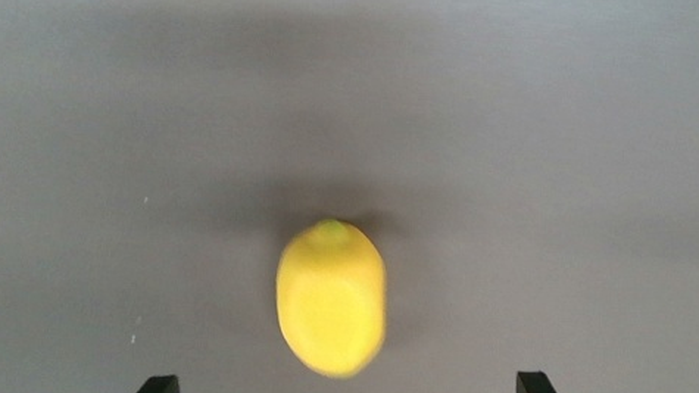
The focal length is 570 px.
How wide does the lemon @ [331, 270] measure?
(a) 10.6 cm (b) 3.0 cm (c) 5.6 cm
c
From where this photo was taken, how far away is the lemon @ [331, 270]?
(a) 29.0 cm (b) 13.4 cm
a
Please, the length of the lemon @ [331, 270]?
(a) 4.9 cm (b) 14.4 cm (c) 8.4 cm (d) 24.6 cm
c
